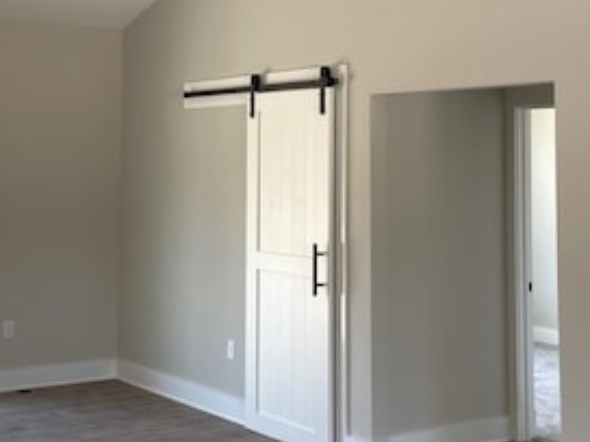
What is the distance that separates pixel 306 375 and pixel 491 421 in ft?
3.93

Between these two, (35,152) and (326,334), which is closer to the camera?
(326,334)

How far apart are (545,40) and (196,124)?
2846mm

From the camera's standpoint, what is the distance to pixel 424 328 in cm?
560

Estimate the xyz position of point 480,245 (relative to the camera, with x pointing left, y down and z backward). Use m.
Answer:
(-1.10, 0.14, -5.88)

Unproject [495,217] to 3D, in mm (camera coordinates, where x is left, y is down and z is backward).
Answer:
(-1213, -34, -5954)

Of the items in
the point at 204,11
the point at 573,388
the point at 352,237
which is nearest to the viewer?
the point at 573,388

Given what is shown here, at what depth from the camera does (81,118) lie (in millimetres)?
7103

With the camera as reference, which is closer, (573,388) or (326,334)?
(573,388)

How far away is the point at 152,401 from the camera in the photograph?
670 cm

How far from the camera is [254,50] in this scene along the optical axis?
19.6 feet

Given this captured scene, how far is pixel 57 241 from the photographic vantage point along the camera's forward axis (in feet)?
23.1

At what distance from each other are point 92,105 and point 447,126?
2921 mm

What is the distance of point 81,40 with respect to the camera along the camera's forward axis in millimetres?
7068

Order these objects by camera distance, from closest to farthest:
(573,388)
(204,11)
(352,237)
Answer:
(573,388)
(352,237)
(204,11)

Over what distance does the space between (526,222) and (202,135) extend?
7.17 feet

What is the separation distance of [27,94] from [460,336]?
3513mm

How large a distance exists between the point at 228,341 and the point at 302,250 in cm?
105

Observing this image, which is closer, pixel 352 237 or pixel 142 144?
pixel 352 237

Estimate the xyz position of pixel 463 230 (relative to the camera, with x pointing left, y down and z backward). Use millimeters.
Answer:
(-986, 45, -5774)

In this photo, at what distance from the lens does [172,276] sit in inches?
270

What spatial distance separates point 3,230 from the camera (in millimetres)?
6752

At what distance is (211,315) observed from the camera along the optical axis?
21.2ft
